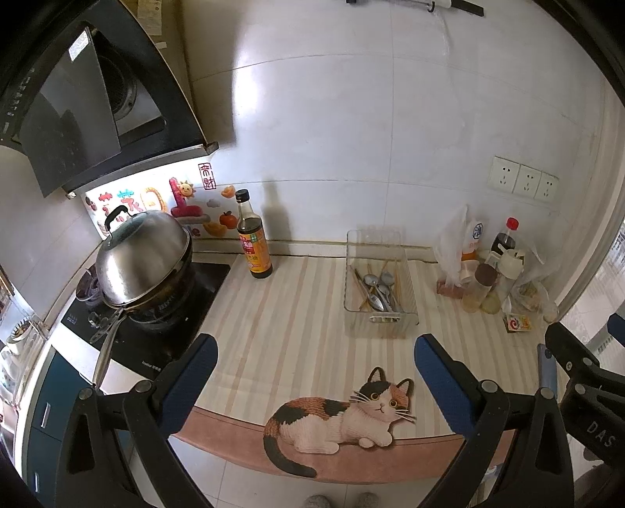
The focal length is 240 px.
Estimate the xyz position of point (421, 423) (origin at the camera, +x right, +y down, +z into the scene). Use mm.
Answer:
(190, 283, 332)

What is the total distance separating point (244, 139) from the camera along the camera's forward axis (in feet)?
1.563

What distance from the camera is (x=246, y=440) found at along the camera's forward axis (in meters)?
0.327

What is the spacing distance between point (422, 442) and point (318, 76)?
70.6cm

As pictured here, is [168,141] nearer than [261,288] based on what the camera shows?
Yes

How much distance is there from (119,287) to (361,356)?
1.739ft

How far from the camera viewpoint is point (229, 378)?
0.421 meters

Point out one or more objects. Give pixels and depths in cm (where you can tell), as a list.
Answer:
- soy sauce bottle (253, 242): 54.6 cm
- clear plastic bin (380, 318)
- lidded steel wok (144, 262): 41.0 cm
- striped counter mat (297, 313): 53.8 cm

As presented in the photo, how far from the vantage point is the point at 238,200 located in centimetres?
48.7

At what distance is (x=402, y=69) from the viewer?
0.324m

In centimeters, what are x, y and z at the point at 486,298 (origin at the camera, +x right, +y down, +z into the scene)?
(43.8, 8.6, 49.7)

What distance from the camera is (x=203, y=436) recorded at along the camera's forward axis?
0.325 metres

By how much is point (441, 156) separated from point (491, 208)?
0.209m

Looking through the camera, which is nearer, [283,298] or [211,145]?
[211,145]

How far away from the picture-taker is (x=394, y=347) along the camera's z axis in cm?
45.6

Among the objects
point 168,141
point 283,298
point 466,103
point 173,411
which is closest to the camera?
point 173,411

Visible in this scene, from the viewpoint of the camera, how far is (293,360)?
452 millimetres

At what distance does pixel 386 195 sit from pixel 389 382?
410 mm
